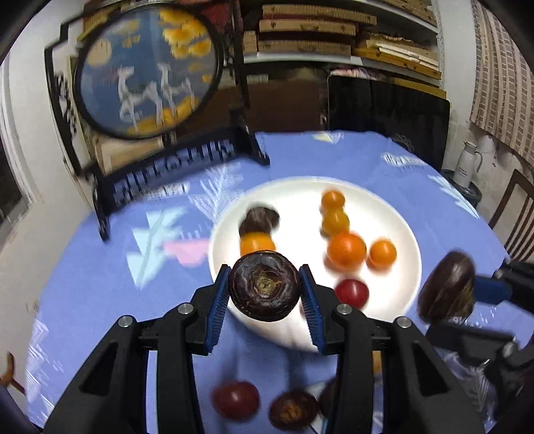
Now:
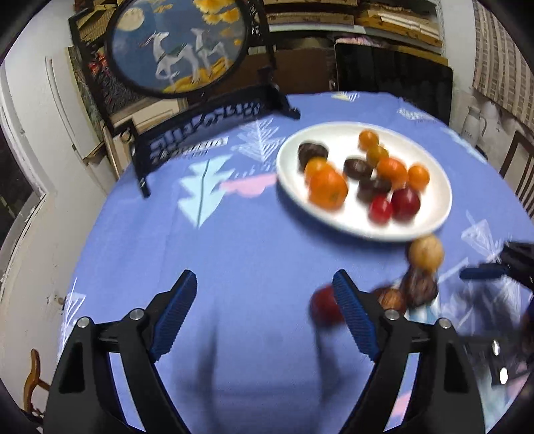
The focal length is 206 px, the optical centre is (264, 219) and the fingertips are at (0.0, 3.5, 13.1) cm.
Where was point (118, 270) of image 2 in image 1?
[73, 312]
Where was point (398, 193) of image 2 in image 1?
[343, 285]
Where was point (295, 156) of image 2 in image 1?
[236, 225]
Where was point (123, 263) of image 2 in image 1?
[77, 306]
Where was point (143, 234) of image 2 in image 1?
[96, 281]
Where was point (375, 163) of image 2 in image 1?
[333, 234]
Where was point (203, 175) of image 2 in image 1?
[152, 228]
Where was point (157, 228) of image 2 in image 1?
[108, 277]
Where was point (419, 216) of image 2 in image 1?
[372, 305]
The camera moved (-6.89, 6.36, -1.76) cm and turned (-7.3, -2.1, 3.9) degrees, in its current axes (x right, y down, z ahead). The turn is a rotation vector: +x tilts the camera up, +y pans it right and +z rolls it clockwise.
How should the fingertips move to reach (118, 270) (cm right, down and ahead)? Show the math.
Same point in image 1: (73, 312)
Lens distortion: too large to triangulate
Estimated depth ≈ 22.6 cm
Right of the camera ≈ -20.2 cm
Down from the camera ≈ 7.1 cm
From the fingertips = (right, down, depth) - fingertips = (-20.2, 7.1, 22.6) - (0.0, 3.5, 13.1) = (-20.2, 3.6, 9.5) cm
If I closed now, would that point be between the fingertips? no
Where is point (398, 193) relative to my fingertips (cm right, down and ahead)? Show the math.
Same point in image 1: (343, 285)
Lens distortion: too large to triangulate
Estimated depth ≈ 19.2 cm
Right of the camera ≈ 14.9 cm
Down from the camera ≈ -2.9 cm
From the fingertips = (right, down, depth) - fingertips = (14.9, -2.9, 19.2) - (0.0, 3.5, 13.1) = (14.9, -6.4, 6.1) cm
If I closed now, would that point be between the fingertips? no
